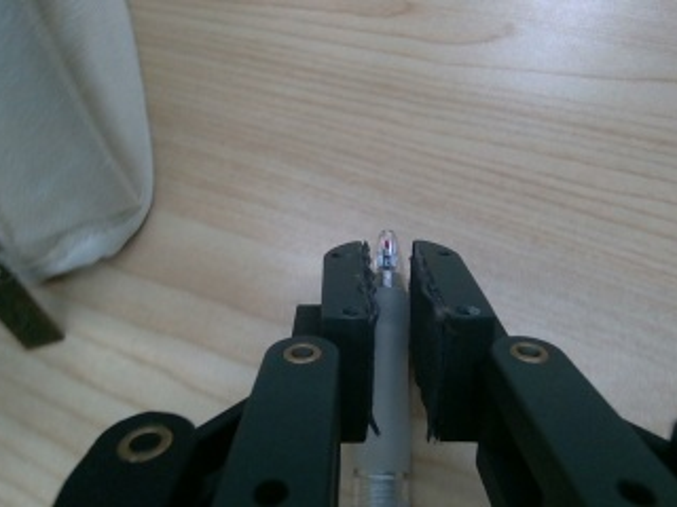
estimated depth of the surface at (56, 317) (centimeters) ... 12.0
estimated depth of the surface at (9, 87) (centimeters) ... 7.2
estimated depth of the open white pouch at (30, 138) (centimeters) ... 8.1
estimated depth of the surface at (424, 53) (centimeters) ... 14.4
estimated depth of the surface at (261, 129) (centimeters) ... 13.8
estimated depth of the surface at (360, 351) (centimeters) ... 7.6
